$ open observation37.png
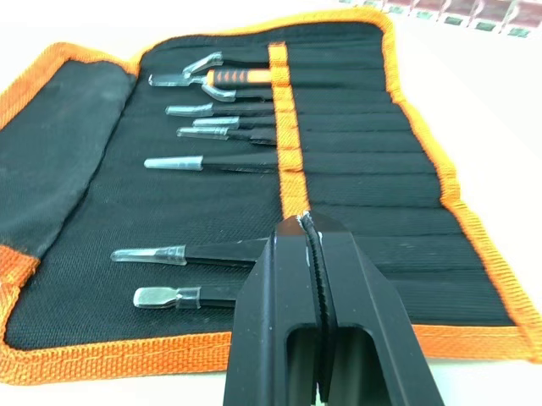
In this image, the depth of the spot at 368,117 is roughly 18.9cm.
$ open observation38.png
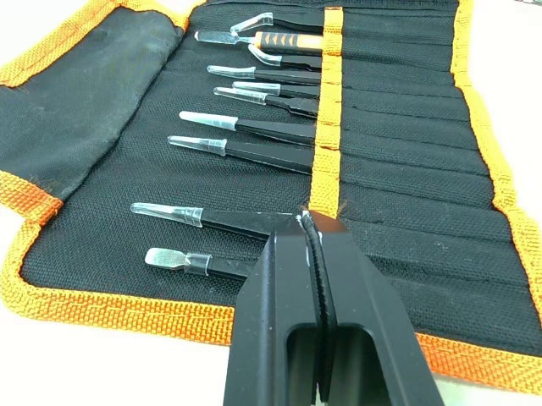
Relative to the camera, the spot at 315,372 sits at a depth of 6.0cm.
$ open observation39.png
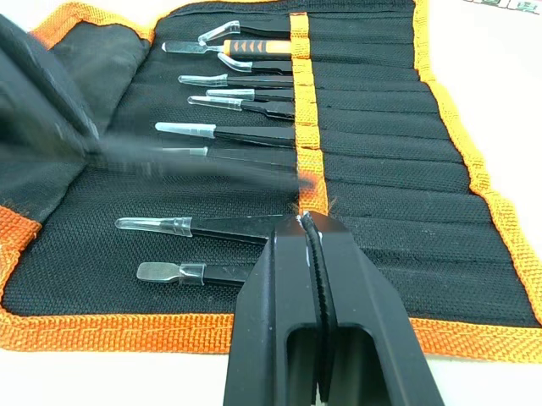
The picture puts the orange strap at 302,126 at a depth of 15.7cm.
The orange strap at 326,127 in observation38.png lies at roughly 15.1cm from the camera.
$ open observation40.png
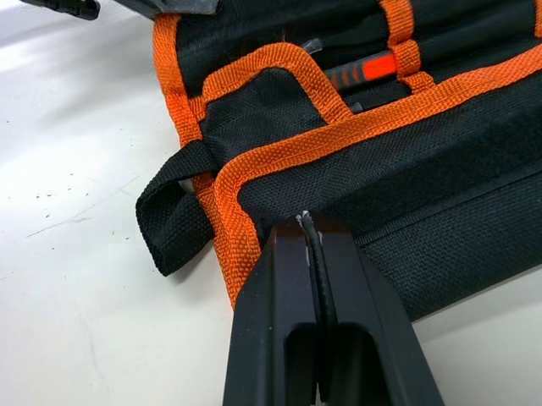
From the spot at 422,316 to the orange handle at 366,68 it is 8.8cm.
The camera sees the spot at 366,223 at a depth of 10.2cm.
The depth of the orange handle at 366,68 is 12.2cm.
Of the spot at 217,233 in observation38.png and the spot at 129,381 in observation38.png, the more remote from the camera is the spot at 217,233 in observation38.png.
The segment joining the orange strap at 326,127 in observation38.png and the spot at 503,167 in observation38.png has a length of 7.7cm.
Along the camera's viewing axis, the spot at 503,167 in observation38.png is 13.8cm out.
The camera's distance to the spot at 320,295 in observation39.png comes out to 6.3cm.
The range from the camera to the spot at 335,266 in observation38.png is 6.9cm.
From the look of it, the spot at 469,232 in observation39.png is 11.8cm from the camera.
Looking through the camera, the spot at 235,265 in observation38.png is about 11.0cm away.
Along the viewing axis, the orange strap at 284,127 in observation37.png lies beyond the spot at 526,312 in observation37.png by 6.7cm.
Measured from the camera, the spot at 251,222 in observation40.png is 10.0cm away.
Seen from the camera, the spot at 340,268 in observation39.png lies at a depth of 6.6cm.
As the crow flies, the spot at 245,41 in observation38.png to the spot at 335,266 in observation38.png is 16.9cm.
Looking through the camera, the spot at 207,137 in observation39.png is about 15.7cm away.
